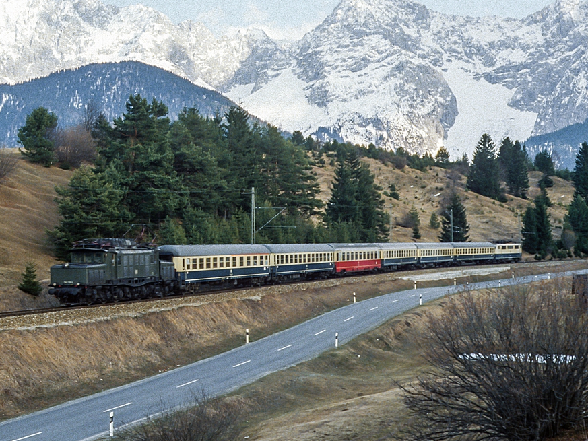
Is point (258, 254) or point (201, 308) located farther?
point (258, 254)

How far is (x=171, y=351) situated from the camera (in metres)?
42.3

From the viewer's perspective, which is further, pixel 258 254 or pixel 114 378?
pixel 258 254

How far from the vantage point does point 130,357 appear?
128 feet

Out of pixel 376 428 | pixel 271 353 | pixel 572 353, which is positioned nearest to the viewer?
pixel 572 353

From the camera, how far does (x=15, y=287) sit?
179ft

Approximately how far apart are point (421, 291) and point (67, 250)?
34.6 metres

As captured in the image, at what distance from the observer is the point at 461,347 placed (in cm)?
1859

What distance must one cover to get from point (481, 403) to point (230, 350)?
81.8 feet

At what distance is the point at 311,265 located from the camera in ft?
230

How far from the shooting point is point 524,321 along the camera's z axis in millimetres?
18124

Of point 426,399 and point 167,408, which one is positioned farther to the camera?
point 167,408

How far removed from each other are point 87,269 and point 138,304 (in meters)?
3.99

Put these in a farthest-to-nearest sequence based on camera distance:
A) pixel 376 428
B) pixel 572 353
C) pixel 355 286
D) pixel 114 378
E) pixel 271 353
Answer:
pixel 355 286 → pixel 271 353 → pixel 114 378 → pixel 376 428 → pixel 572 353

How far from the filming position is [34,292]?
51623 millimetres

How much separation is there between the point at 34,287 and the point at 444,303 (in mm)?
31795

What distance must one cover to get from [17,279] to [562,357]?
169 feet

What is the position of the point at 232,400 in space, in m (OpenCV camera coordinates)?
(-2.69, 7.82, 32.15)

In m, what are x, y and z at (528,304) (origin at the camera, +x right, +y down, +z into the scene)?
(6.60, 2.37, 20.76)

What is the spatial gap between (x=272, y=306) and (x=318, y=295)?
9.37 metres

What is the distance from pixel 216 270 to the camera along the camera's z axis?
2171 inches

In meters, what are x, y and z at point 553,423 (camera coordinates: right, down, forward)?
(6.07, 4.76, 17.24)

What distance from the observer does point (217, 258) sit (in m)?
55.3
